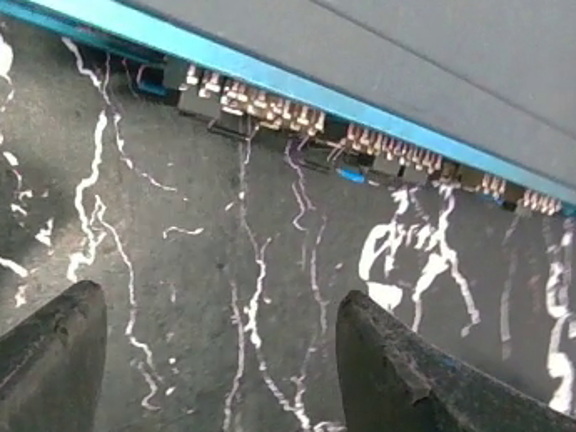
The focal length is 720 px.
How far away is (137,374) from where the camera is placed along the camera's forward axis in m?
0.194

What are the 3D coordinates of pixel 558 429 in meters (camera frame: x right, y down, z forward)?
(0.029, 0.023, 0.079)

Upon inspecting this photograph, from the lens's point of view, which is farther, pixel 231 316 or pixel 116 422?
pixel 231 316

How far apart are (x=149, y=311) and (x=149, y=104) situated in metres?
0.056

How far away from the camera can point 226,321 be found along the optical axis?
21.4cm

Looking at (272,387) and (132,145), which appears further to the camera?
(272,387)

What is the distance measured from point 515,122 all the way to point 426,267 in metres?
0.079

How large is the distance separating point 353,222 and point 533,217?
12.7cm

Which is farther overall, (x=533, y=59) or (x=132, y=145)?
(x=533, y=59)

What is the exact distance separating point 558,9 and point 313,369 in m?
0.138

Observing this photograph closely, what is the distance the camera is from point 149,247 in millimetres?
189

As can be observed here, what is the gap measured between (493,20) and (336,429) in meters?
0.149

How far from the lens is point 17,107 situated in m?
0.156

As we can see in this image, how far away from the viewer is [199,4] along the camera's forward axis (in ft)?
0.438

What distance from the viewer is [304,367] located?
24.3cm

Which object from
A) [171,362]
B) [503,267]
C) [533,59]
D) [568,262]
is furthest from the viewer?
[568,262]

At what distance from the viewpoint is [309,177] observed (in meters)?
0.227

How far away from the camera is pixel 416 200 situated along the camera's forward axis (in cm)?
26.9

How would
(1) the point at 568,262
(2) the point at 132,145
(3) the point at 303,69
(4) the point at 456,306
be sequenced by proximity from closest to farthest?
(3) the point at 303,69, (2) the point at 132,145, (4) the point at 456,306, (1) the point at 568,262

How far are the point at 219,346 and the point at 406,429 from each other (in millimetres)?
127

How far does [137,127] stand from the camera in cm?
18.0

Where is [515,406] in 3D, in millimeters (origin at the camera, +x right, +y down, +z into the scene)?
(27, 23, 90)

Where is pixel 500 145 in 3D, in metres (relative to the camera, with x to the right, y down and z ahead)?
(0.062, -0.021, 0.219)
